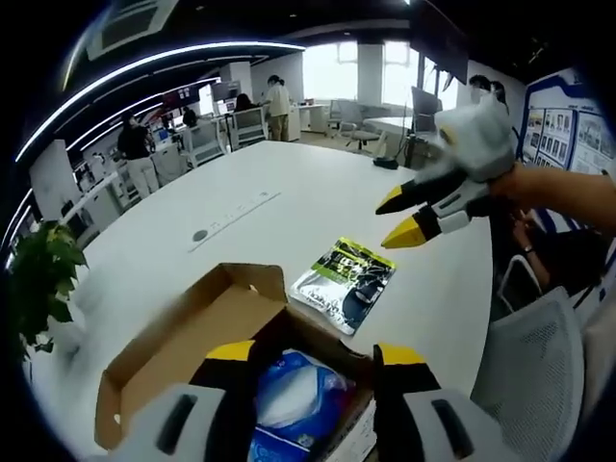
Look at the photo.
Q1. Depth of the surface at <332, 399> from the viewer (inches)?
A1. ~6.1 inches

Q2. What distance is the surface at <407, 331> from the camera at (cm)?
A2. ~25.3 centimeters

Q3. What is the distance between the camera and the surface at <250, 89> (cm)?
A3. ~398.6 centimeters

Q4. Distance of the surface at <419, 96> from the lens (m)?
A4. ~0.630 meters

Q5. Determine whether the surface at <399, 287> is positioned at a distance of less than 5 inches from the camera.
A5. no

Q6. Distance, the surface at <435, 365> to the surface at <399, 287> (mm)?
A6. ~140 millimeters

